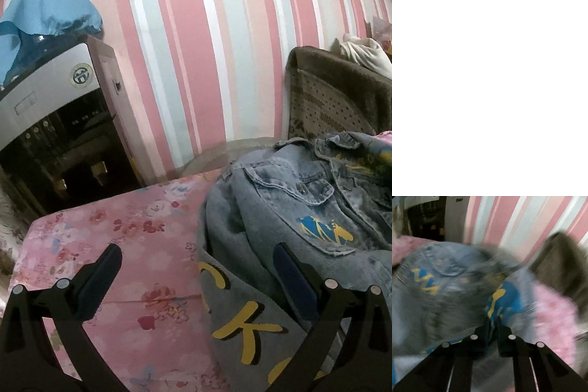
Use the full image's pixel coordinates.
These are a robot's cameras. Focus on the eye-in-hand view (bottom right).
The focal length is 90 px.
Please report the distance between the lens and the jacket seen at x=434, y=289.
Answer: It's 182 millimetres away.
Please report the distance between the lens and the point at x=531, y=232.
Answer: It's 498 millimetres away.
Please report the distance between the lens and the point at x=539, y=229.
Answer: It's 456 millimetres away.
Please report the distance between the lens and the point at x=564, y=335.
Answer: It's 220 millimetres away.
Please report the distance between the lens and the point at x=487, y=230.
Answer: It's 596 millimetres away.
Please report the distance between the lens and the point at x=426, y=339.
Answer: It's 125 millimetres away.
